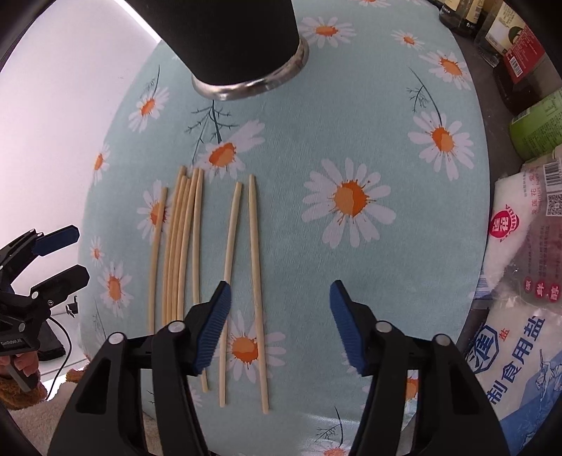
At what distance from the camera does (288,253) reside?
142mm

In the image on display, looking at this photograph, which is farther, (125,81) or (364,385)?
(125,81)

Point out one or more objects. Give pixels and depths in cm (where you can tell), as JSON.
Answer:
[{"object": "dark cup", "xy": [242, 38]}, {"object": "counter", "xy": [351, 105], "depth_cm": 13.8}]

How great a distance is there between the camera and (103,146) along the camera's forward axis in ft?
0.637

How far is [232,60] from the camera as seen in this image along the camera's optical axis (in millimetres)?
119

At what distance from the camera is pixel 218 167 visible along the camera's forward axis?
0.156 m

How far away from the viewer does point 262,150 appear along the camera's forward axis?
0.489ft

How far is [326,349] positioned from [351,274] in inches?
2.24

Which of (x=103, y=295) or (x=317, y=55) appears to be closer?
(x=317, y=55)

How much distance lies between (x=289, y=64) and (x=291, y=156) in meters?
0.089

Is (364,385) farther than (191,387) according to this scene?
No

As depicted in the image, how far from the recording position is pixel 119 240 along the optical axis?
0.176 m

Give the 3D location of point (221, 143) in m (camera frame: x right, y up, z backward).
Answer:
(-0.045, 0.070, -0.156)

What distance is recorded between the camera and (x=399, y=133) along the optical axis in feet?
0.425

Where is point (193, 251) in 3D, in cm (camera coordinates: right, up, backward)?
(-6.5, -1.4, -15.4)

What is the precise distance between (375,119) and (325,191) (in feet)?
0.232

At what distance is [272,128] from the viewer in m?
0.149
